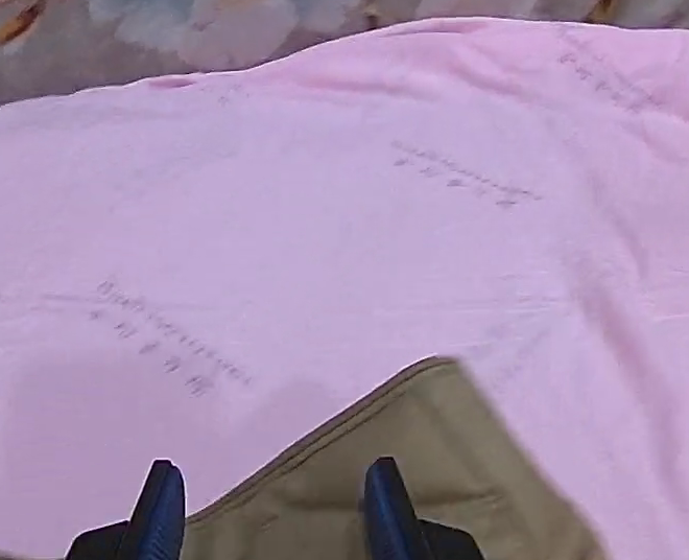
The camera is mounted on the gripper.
how far behind the spot at 47,449, depth-wise, is the spot at 346,294? Tell me briefly.
Answer: About 7.2 cm further away.
The spot at 52,552 is how far from the camera? Tell me briefly.
Answer: Looks like 21.4 cm.
depth of the spot at 442,342
Tell me briefly.
Answer: Maybe 29.6 cm.
